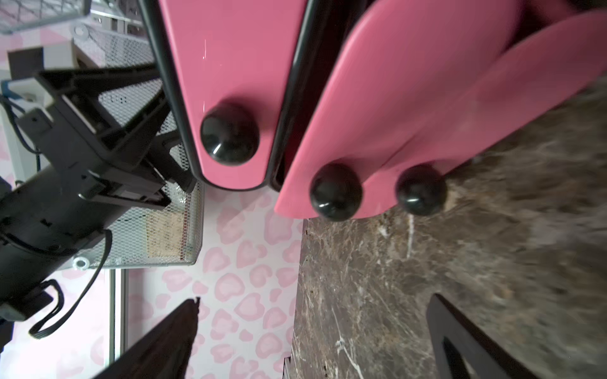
### How far does the camera sit from the knobs seen at (335, 192)? Reply in plain English.
109mm or so.

### Could you estimate how far the point at (196, 307) is from the camera? Reply in plain English.
Roughly 92mm.

### what is distance between the point at (345, 100) and the knobs seen at (335, 192)
Reply in plain English.
Somewhere around 44mm.

